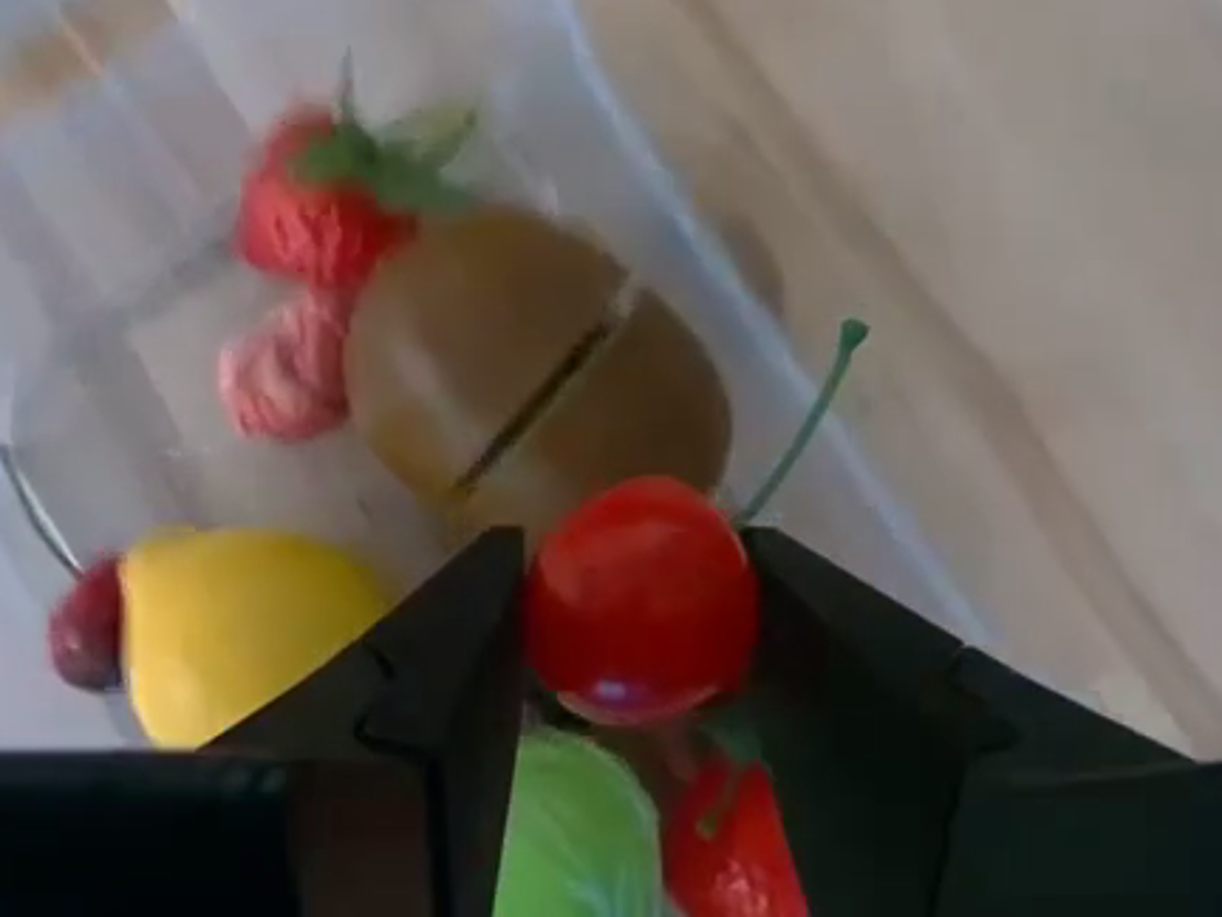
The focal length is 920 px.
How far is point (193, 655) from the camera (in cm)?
13.9
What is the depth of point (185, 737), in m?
0.139
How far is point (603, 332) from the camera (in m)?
0.133
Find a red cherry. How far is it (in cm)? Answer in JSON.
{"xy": [89, 615], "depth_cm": 15.7}
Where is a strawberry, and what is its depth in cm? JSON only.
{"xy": [284, 397], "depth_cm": 15.7}
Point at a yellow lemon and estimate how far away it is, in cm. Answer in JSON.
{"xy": [253, 604], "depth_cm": 14.2}
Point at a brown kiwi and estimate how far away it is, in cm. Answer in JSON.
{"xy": [536, 380], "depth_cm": 13.0}
